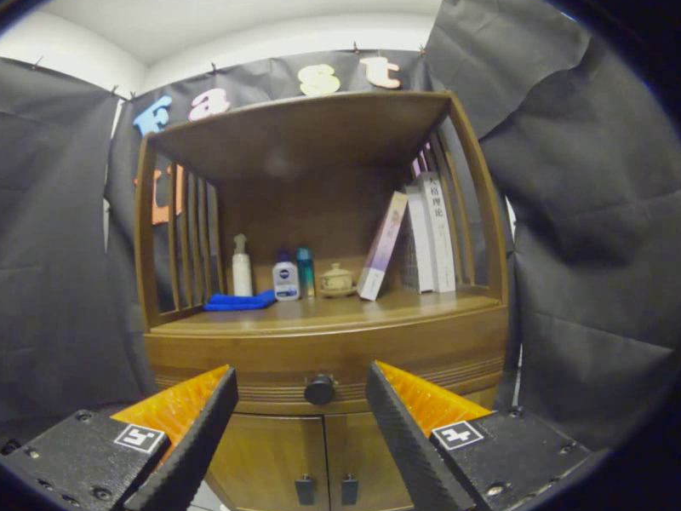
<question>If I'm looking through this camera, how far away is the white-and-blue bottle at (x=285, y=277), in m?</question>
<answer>~0.641 m</answer>
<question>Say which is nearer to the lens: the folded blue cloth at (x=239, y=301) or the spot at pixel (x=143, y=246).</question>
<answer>The spot at pixel (x=143, y=246)</answer>
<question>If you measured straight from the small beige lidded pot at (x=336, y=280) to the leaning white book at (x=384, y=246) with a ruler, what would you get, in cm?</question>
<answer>~15.2 cm</answer>
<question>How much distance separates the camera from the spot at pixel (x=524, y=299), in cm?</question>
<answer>~87.8 cm</answer>
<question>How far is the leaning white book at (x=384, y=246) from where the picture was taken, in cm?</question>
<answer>~51.3 cm</answer>
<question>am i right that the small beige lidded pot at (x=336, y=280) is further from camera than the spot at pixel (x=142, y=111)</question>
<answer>No</answer>
